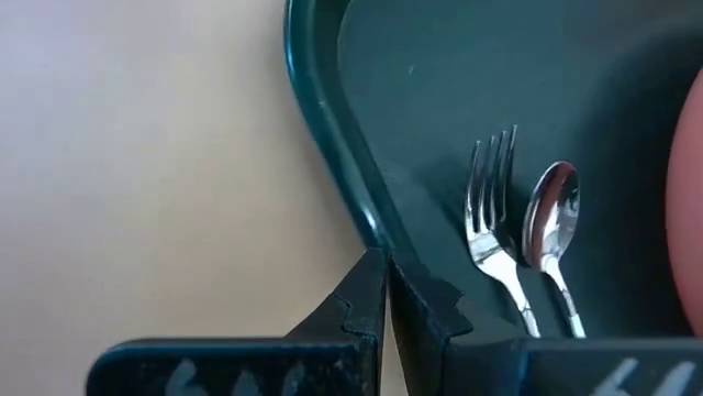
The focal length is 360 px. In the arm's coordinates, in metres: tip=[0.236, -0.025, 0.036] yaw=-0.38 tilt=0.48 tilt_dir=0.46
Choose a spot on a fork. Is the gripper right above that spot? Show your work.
Fork: pixel (491, 209)
Spot straight below the gripper: (337, 243)
Gap right in the picture: about 0.068 m
Gap up in the picture: about 0.014 m
Picture right, in the arm's axes = (cos(yaw), sin(yaw)) = (cos(-0.38), sin(-0.38)) = (0.929, -0.371)
Picture up, in the arm's axes = (-sin(yaw), cos(yaw)) = (0.371, 0.929)
Move = gap right * picture right + gap up * picture up = 0.068 * (0.929, -0.371) + 0.014 * (0.371, 0.929) = (0.068, -0.012) m
Goal = tip + move = (0.236, -0.025) + (0.068, -0.012) = (0.304, -0.037) m
Distance to move = sqrt(0.068^2 + (-0.012)^2) = 0.069 m
Lined up (within 0.02 m)? 0.069 >= 0.02, so no
